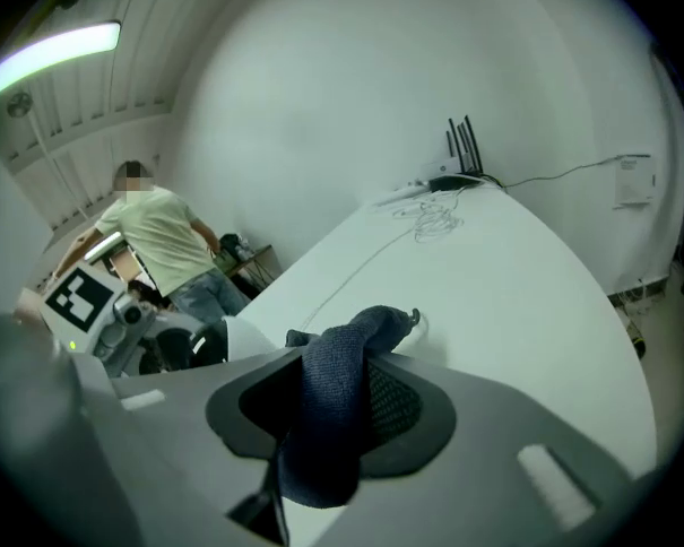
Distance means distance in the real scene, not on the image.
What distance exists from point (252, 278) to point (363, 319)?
1800mm

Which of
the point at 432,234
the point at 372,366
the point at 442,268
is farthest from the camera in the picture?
the point at 432,234

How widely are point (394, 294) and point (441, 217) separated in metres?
0.257

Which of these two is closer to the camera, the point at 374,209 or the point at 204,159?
the point at 374,209

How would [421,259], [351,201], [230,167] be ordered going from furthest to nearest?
[230,167]
[351,201]
[421,259]

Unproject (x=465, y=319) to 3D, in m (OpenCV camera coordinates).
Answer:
(0.120, 0.045, 0.145)

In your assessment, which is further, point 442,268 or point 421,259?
point 421,259

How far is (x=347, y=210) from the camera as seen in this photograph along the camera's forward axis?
3.215 feet

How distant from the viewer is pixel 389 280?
252 millimetres

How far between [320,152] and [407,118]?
0.487 m

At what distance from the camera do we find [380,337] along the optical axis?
0.114m

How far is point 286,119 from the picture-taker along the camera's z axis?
754mm

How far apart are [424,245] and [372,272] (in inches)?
4.27

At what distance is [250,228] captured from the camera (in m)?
1.460

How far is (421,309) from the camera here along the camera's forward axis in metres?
0.182

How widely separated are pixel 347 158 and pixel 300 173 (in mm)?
327

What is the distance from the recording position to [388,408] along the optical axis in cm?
7.0

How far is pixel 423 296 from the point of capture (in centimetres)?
19.6

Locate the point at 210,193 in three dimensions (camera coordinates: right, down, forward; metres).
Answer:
(-1.387, -0.837, 1.426)

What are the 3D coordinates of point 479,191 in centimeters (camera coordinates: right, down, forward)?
(40.0, -23.2, 38.6)

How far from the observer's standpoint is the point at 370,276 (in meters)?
0.286

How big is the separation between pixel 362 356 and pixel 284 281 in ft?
1.213

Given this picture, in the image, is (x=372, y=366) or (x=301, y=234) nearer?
(x=372, y=366)
